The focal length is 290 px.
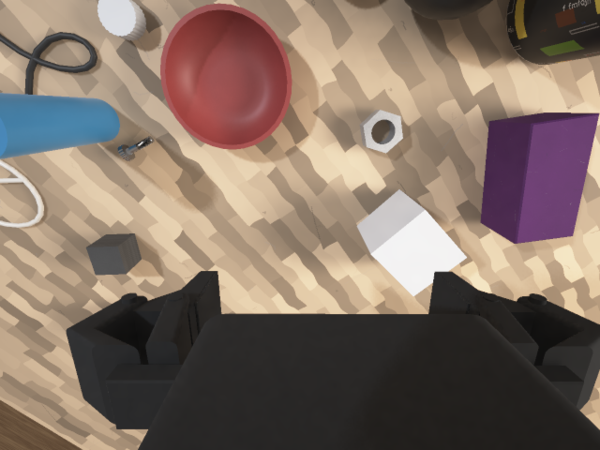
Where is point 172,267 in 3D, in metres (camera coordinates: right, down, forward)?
(-0.113, 0.038, 0.255)

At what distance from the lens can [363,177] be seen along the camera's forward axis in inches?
8.91

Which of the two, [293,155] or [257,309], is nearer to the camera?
[293,155]

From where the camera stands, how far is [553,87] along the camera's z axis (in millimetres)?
203

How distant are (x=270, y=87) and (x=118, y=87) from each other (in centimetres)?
10.7

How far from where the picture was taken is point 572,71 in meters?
0.200

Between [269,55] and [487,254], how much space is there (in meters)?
0.237

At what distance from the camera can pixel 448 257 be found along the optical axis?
19.5cm

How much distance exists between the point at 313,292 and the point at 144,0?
24.6 centimetres

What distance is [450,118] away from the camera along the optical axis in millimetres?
211

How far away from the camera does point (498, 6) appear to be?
186mm

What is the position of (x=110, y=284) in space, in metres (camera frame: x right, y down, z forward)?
(-0.172, 0.054, 0.262)

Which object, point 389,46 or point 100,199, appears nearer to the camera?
point 389,46

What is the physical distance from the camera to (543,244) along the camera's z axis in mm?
248

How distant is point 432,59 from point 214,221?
200mm

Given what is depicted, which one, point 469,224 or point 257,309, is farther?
point 257,309

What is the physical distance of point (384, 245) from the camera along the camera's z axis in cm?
19.2
